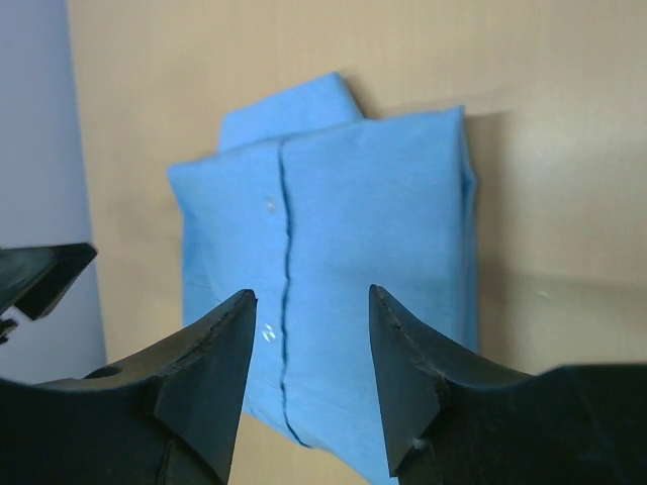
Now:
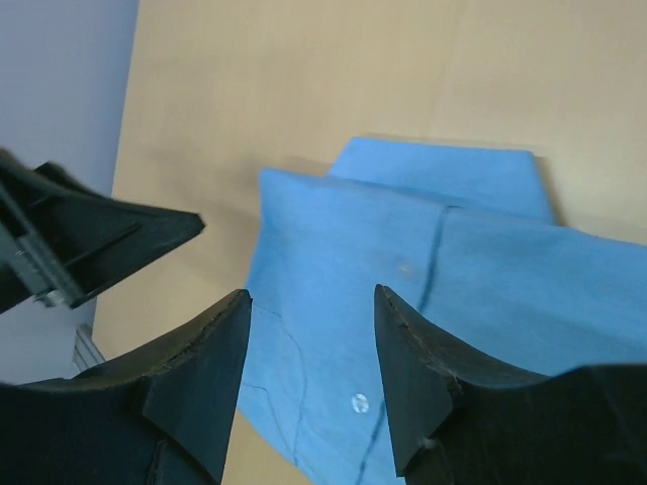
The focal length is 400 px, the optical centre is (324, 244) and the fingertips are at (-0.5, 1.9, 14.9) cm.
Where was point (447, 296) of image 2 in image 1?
[304, 214]
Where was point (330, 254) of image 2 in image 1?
[226, 218]
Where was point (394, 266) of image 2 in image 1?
[264, 205]
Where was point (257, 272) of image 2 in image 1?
[189, 259]
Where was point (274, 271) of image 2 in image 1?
[199, 251]
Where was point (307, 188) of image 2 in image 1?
[199, 168]
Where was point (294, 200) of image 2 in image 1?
[194, 183]
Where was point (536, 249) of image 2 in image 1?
[347, 146]
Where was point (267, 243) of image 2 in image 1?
[190, 230]
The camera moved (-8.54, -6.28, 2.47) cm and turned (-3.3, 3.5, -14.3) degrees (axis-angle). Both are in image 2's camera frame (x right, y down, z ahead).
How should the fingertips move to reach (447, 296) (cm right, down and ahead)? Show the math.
Match in image 1: (304, 214)
Lens distortion: small
Corrected for the turn = (304, 214) rotated by (3.3, -3.5, 14.3) degrees = (290, 184)
Disparity in x = 290 − 447 = -157 px
Pixels from centre = 290 − 324 = -34 px
Depth = (focal length × move right − pixels from centre × move ahead) / disparity = (400 × (-8.54) − (-34) × 2.47) / (-157) = (-3416 − (-83.98)) / (-157) = -3332.02 / (-157) = 21.2 cm
Right of the camera = (x − centre x) × depth / focal length = (447 − 324) × 21.2 / 400 = 6.5 cm
Down from the camera = (y − centre y) × depth / focal length = (296 − 244) × 21.2 / 400 = 2.8 cm
Offset = (right, down, depth) − fingertips = (6.5, 2.8, 21.2) − (-0.5, 1.9, 14.9) = (7.0, 0.9, 6.3) cm
Would the fingertips close on that exact spot? no
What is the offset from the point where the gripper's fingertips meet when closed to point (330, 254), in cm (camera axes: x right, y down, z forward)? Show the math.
Match in image 1: (226, 218)
Lens distortion: small
Corrected for the turn = (226, 218) rotated by (3.3, -3.5, 14.3) degrees = (212, 167)
Disparity in x = 212 − 330 = -118 px
Pixels from centre = 212 − 324 = -112 px
Depth = (focal length × move right − pixels from centre × move ahead) / disparity = (400 × (-8.54) − (-112) × 2.47) / (-118) = (-3416 − (-276.64)) / (-118) = -3139.36 / (-118) = 26.6 cm
Right of the camera = (x − centre x) × depth / focal length = (330 − 324) × 26.6 / 400 = 0.4 cm
Down from the camera = (y − centre y) × depth / focal length = (254 − 244) × 26.6 / 400 = 0.7 cm
Offset = (right, down, depth) − fingertips = (0.4, 0.7, 26.6) − (-0.5, 1.9, 14.9) = (0.9, -1.2, 11.7) cm
Would the fingertips close on that exact spot? no
